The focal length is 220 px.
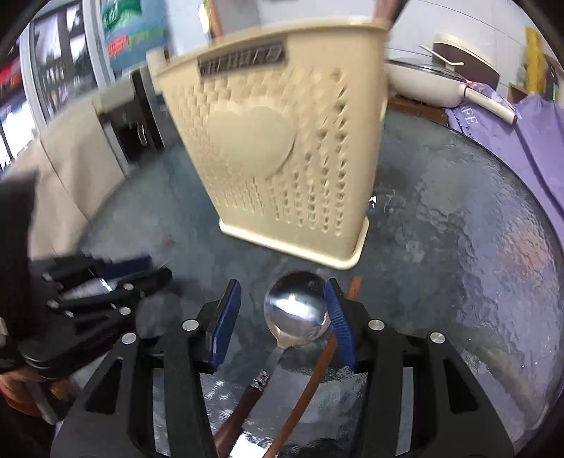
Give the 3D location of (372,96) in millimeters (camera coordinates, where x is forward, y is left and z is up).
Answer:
(69, -36, 52)

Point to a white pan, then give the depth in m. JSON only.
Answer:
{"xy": [434, 84], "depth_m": 0.386}

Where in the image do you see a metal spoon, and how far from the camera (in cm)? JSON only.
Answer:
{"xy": [296, 306], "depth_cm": 12.4}

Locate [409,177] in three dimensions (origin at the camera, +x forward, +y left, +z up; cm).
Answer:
(23.5, -16.1, 6.3)

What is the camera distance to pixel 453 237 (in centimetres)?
16.4

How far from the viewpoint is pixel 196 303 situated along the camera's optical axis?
6.26 inches

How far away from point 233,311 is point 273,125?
9.3 centimetres

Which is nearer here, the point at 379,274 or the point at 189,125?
the point at 189,125

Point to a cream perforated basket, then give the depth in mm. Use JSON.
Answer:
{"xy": [282, 158], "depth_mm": 113}

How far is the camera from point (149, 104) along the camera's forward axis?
584 millimetres

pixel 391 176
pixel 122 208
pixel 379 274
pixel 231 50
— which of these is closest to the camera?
pixel 231 50

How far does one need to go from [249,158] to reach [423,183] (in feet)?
0.719

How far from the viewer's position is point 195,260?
191 mm

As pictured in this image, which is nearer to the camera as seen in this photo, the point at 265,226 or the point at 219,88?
the point at 219,88

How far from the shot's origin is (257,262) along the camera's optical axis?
0.181 meters

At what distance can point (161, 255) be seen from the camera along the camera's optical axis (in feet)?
0.658

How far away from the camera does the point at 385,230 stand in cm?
18.4

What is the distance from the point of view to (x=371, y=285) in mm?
150

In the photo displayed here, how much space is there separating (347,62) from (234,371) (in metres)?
0.177

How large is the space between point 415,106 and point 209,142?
616 mm
